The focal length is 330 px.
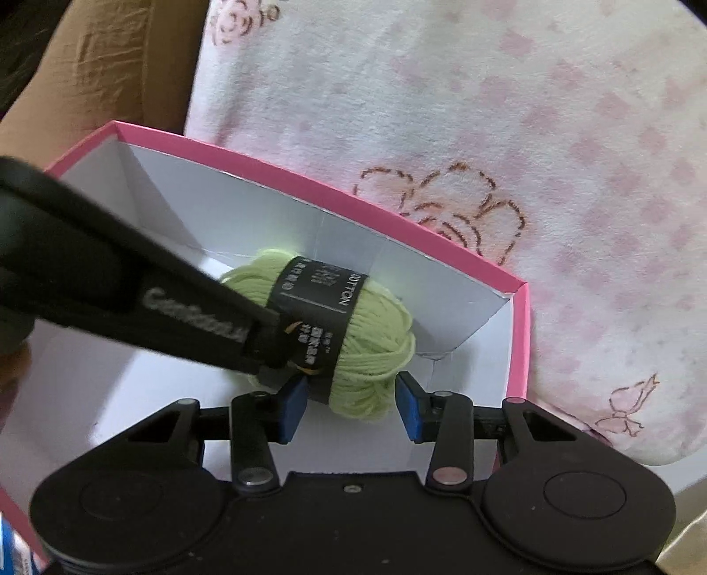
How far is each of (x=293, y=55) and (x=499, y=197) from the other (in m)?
0.14

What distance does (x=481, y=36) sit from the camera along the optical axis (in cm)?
10.6

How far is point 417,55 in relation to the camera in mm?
123

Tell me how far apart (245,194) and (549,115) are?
17.3 cm

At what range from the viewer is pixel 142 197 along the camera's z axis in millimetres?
198

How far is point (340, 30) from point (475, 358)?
0.654ft

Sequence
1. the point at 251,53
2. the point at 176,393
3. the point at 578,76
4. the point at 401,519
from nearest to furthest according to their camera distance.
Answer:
1. the point at 401,519
2. the point at 578,76
3. the point at 251,53
4. the point at 176,393

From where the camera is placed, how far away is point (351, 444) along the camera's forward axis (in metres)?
0.18

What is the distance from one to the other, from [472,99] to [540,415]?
0.465 feet

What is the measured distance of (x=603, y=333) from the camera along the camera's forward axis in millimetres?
179

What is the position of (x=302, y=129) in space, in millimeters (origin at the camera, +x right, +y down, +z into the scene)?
(-28, -98, 165)

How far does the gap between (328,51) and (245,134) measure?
2.87 inches

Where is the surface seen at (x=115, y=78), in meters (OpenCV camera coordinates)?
(-0.165, -0.158, 0.143)

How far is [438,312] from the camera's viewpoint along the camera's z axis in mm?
204

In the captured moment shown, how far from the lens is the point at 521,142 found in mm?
137

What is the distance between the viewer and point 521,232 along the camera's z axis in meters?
0.17

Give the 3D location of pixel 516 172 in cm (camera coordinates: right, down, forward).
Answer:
(8.7, -7.0, 14.9)

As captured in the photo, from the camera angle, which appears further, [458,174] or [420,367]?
[420,367]

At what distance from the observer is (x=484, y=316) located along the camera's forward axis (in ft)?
0.64

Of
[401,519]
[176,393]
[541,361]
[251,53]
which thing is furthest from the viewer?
[541,361]

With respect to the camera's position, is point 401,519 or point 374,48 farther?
point 374,48

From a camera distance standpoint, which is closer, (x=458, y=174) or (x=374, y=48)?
(x=374, y=48)

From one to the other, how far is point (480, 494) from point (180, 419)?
74mm
